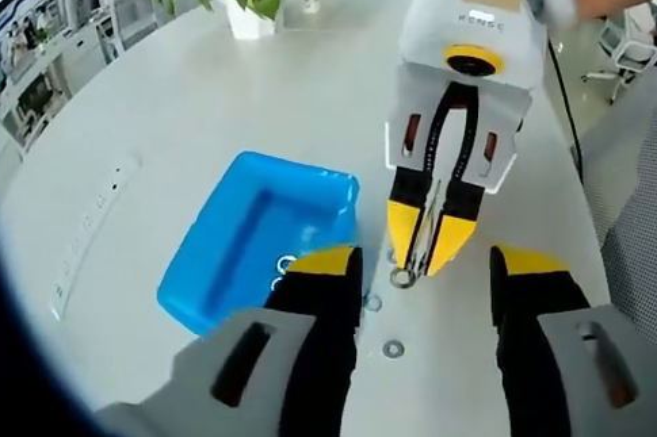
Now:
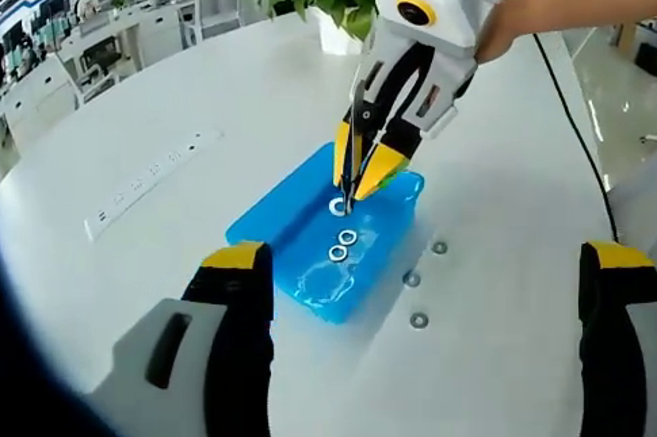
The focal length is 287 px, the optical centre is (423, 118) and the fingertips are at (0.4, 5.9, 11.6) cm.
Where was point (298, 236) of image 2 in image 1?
[235, 274]
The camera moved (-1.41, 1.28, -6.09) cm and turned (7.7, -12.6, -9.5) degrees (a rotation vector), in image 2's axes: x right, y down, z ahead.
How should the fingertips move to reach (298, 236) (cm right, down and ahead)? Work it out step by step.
Match in image 1: (235, 274)
Lens distortion: too large to triangulate
Depth ≈ 25.6 cm
Right of the camera ≈ -12.8 cm
Down from the camera ≈ 12.1 cm
From the fingertips = (right, down, depth) − fingertips = (-12.8, 12.1, 25.6) − (0.4, 5.9, 11.6) = (-13.2, 6.2, 14.0) cm
Would the fingertips close on that exact spot? no
